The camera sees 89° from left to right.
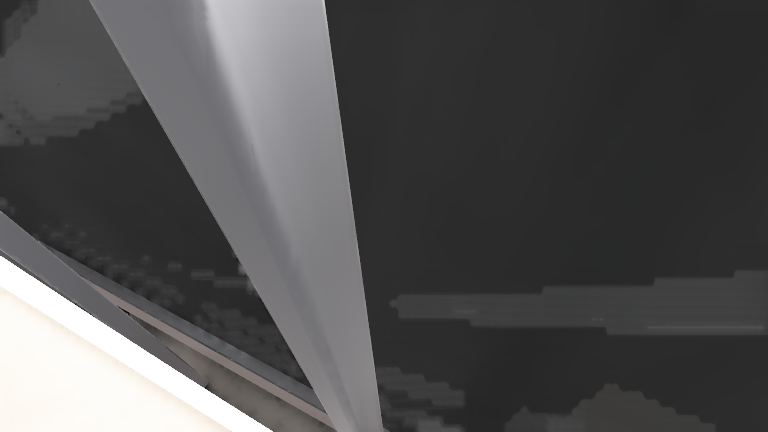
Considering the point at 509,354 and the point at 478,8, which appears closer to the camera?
the point at 478,8

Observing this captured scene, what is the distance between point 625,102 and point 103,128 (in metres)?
0.43

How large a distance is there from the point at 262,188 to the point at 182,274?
26.57 inches

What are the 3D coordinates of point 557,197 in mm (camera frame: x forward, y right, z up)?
(191, 85, 9)

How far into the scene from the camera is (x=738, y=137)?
137 mm

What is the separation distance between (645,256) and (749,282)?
0.04 m

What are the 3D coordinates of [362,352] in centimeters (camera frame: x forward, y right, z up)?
(20.2, -1.1, -7.1)

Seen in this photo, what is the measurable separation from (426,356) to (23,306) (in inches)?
58.22

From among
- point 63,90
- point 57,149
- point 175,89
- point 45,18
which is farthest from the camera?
point 57,149

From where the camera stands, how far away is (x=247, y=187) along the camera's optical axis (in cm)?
7.9

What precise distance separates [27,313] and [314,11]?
166.0 cm

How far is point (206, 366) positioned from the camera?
1.12 meters

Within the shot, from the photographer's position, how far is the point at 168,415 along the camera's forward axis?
3.422 ft

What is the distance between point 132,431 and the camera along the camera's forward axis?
102.1cm

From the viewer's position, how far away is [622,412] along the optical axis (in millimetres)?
317

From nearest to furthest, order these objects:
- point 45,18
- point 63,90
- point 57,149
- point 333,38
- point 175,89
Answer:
point 175,89, point 333,38, point 45,18, point 63,90, point 57,149

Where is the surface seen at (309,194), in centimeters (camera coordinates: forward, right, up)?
(9.7, -1.8, 0.5)

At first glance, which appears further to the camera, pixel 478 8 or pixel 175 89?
pixel 478 8

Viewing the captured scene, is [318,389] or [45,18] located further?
[45,18]

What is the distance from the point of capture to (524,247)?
22.8 centimetres

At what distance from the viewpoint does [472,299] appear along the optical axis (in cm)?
29.6

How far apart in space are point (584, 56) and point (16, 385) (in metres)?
1.57

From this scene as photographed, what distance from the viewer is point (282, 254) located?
0.10 metres
